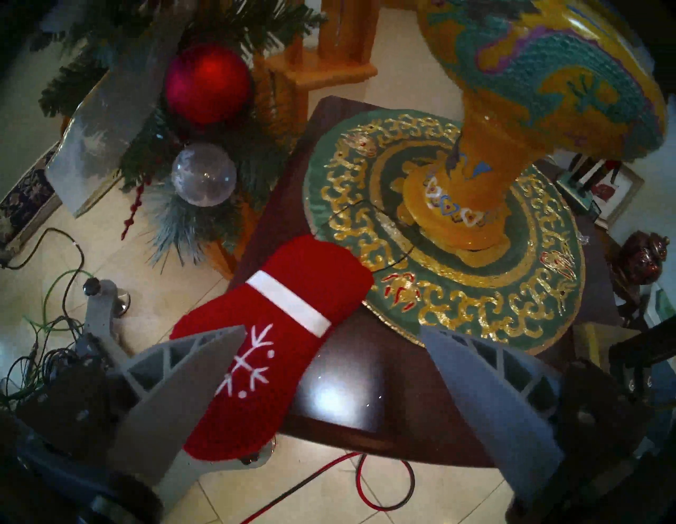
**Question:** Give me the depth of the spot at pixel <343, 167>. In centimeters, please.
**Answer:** It's roughly 21.0 centimeters from the lens.

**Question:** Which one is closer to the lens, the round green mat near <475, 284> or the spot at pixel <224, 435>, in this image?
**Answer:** The spot at pixel <224, 435> is closer to the camera.

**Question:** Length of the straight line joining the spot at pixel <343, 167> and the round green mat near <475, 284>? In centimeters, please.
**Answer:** Approximately 13.6 centimeters.

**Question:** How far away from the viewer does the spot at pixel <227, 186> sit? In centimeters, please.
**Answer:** About 32.0 centimeters from the camera.

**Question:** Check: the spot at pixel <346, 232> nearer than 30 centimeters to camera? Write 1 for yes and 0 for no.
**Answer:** 1

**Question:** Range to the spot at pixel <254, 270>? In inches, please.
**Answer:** Close to 6.5 inches.

